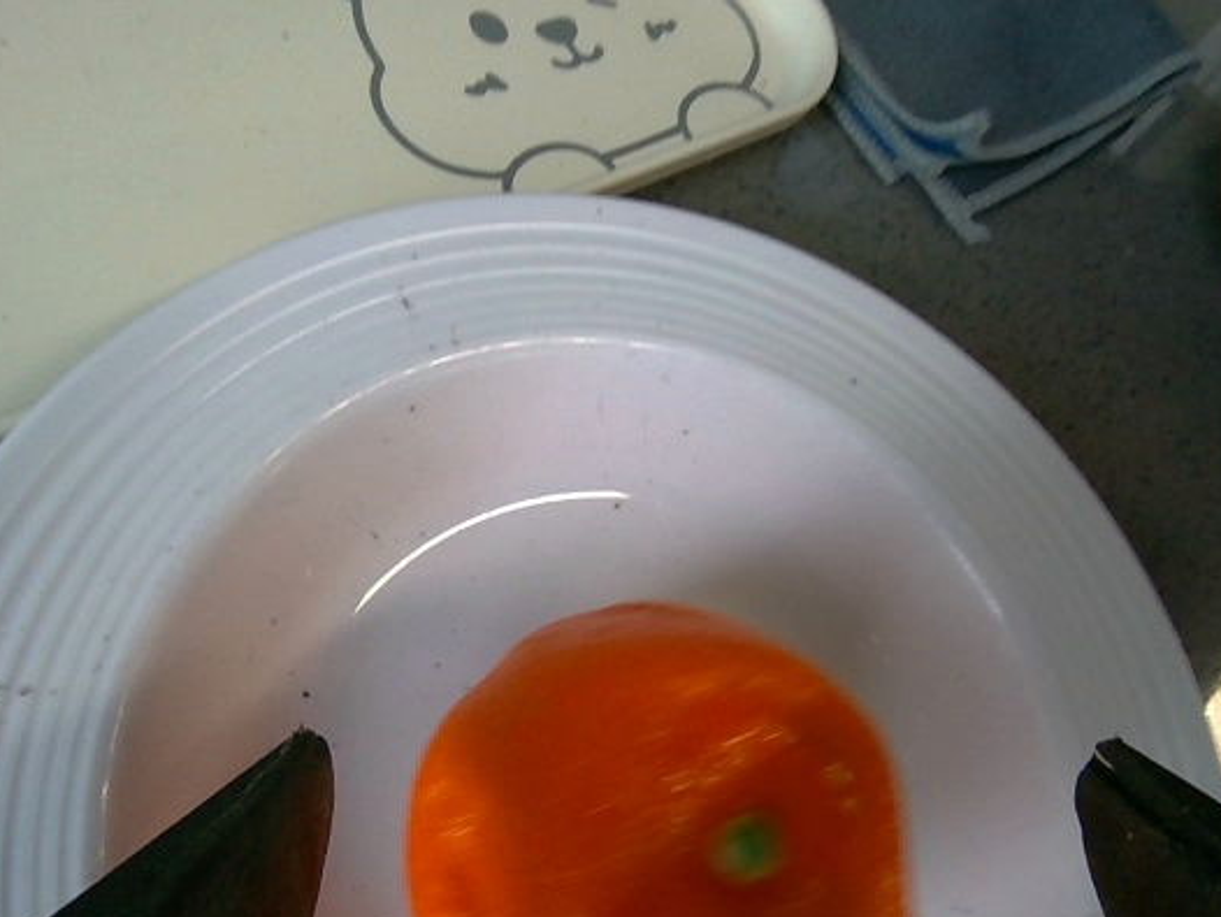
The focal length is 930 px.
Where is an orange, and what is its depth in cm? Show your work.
Position in the image: (658, 836)
Edge pixels: (409, 858), (901, 858)
Size in the image = 901 - 409 = 492 px
Actual size ≈ 6.4 cm
Depth = focal length · actual size / size in the image = 930 · 6.4 / 492 = 12.1 cm
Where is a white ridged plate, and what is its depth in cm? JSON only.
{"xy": [425, 430], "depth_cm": 16.4}
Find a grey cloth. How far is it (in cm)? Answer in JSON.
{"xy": [969, 98], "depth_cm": 26.0}
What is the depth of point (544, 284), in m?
0.17
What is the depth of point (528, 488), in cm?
17.8
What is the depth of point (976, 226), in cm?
25.4
